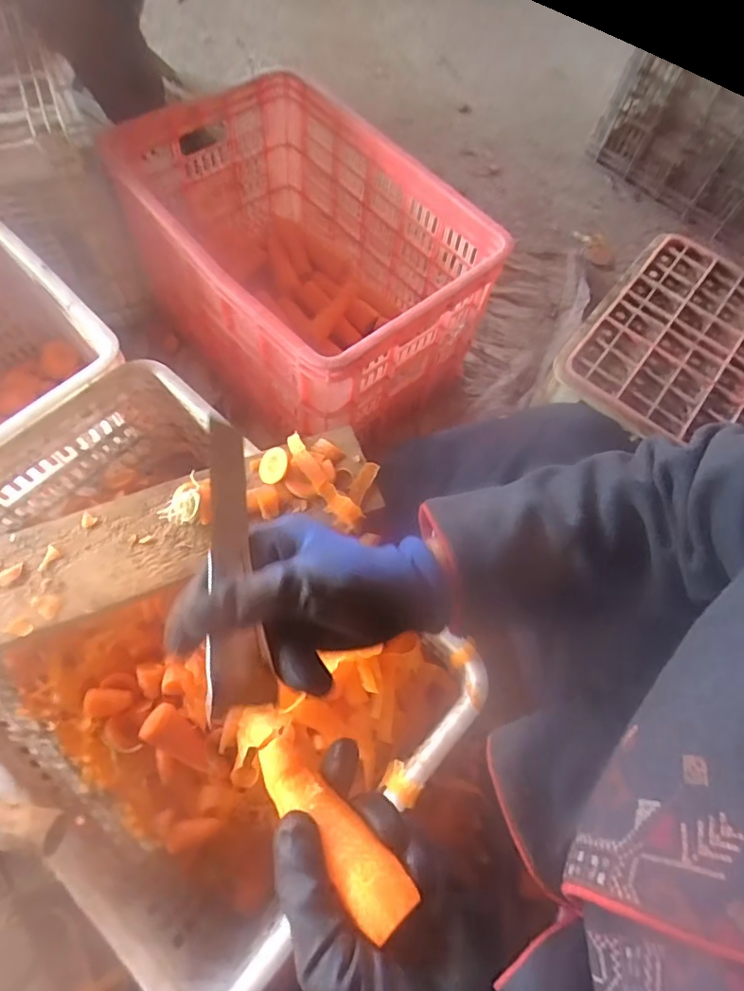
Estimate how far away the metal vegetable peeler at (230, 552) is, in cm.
30.4
